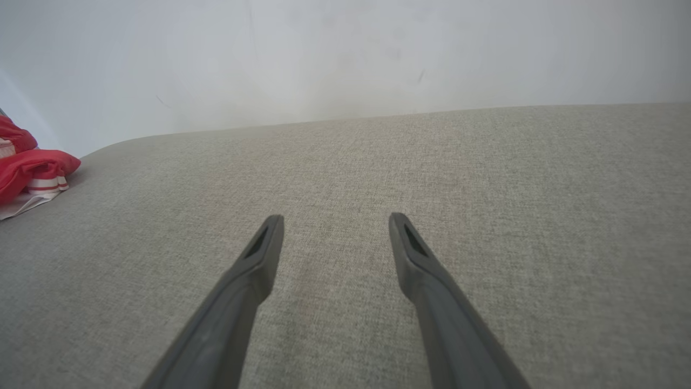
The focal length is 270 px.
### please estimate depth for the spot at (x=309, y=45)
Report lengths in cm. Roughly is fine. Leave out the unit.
42

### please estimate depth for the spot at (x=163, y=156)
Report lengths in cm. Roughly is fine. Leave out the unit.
31

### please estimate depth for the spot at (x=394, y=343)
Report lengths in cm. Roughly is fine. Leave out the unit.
10

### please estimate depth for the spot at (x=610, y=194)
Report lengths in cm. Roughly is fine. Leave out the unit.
13

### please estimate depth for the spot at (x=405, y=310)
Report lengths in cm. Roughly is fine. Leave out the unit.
10

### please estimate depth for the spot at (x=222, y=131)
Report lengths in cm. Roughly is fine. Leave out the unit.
37

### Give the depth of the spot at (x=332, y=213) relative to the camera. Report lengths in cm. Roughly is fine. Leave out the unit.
16

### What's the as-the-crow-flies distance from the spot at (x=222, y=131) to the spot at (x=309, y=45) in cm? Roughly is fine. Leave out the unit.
19

